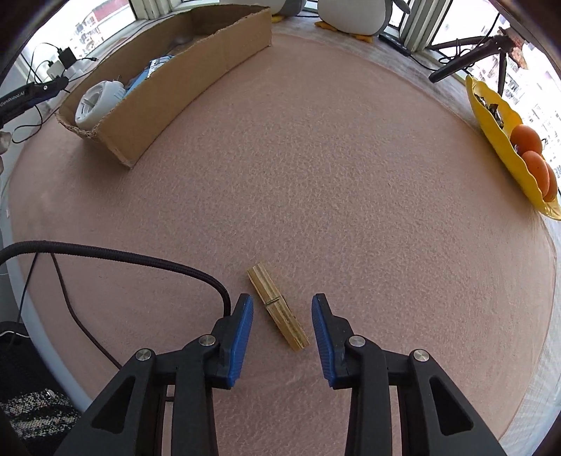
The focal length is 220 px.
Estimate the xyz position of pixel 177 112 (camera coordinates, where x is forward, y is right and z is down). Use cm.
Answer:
(16.5, -10.2, -12.9)

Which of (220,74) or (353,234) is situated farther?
(220,74)

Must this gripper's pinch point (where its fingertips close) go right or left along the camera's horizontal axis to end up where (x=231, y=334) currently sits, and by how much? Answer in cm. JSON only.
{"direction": "left", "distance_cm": 2.0}

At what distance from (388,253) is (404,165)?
3.35 inches

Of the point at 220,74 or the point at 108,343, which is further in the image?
the point at 220,74

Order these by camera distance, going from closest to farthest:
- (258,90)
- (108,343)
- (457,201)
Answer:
(108,343), (457,201), (258,90)

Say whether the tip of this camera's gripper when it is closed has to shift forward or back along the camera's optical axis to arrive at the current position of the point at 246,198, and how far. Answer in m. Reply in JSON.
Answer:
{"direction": "forward", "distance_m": 0.023}

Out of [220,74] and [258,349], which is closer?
[258,349]

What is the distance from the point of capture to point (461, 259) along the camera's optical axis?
0.14m

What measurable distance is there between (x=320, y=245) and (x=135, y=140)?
17.9cm

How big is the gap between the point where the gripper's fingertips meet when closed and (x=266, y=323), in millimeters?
19

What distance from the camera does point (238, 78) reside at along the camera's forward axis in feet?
0.60

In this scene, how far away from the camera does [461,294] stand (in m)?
0.14

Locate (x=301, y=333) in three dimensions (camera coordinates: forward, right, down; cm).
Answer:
(12.3, 1.2, 5.4)

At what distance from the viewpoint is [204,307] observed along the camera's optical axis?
0.444 feet

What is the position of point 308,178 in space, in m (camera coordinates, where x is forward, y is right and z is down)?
(0.156, 0.020, -0.049)

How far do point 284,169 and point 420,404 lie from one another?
161 millimetres

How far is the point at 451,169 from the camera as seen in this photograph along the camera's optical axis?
16.4 cm

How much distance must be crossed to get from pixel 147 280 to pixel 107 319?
0.06m

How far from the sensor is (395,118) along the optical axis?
174 mm

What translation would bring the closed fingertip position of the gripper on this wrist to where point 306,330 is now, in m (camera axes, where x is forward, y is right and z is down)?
(0.004, 0.016, 0.020)

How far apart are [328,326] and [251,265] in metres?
0.07

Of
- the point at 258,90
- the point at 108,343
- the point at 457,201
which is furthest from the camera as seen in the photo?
the point at 258,90

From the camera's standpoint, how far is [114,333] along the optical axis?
12.7 centimetres

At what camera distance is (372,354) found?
0.214 feet

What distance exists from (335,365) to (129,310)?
0.500 feet

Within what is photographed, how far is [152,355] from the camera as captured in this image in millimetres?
61
